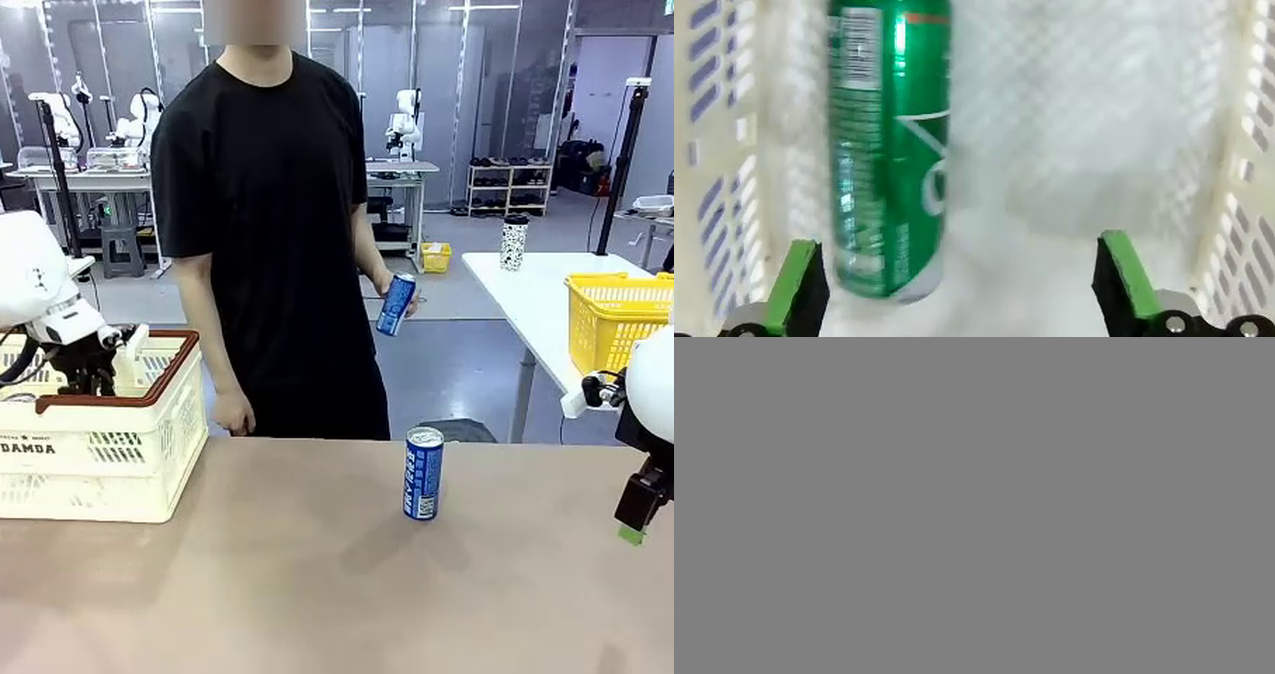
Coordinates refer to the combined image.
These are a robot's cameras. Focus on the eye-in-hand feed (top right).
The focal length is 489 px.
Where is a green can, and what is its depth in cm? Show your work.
Pixel: (888, 137)
Edge pixels: (829, 142), (946, 142)
Apparent size = 946 − 829 = 117 px
Actual size ≈ 4.5 cm
Depth = focal length × actual size / apparent size = 489 × 4.5 / 117 = 18.8 cm
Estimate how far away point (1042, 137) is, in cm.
22.9
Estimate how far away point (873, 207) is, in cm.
17.9
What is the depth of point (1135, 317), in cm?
9.8
